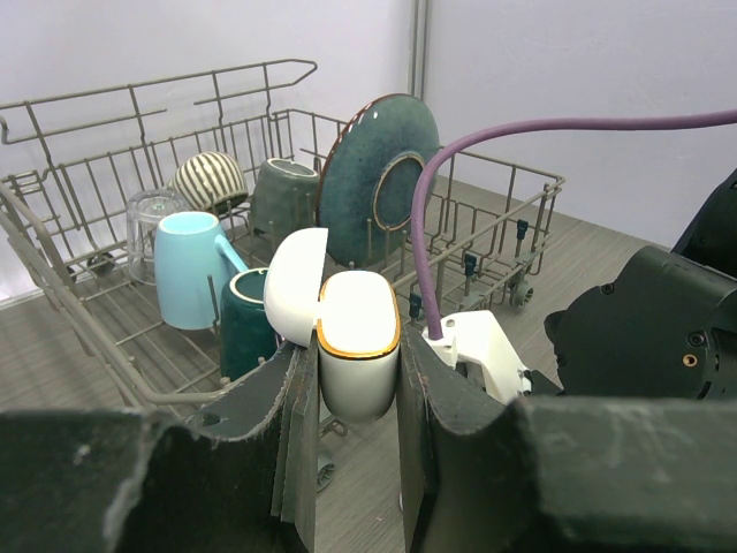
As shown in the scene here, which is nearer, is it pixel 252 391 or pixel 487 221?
pixel 252 391

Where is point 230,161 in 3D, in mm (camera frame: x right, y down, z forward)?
(-196, -165, 636)

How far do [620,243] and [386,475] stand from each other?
55.2 cm

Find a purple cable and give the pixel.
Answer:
[553,127]

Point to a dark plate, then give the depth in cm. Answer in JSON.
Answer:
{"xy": [380, 167], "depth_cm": 48.0}

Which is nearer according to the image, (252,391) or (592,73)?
(252,391)

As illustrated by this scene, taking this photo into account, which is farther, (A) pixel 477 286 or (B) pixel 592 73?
(B) pixel 592 73

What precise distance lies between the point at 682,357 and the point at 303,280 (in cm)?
13.2

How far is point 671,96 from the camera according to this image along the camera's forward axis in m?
0.649

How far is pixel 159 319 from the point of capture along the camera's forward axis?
1.759 feet

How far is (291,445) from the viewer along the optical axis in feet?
0.256

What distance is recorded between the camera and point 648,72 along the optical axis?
0.659 meters

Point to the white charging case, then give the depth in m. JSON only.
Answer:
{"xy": [359, 346], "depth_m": 0.114}

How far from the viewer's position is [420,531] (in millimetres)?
77

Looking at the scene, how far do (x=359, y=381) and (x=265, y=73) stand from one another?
2.334ft

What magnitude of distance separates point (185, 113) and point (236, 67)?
104mm

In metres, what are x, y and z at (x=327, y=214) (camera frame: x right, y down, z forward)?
(-0.044, -0.067, 0.472)

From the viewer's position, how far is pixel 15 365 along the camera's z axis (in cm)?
47.8

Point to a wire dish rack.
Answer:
(69, 259)

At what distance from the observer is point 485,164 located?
90.4 cm

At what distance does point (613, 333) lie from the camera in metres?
0.172
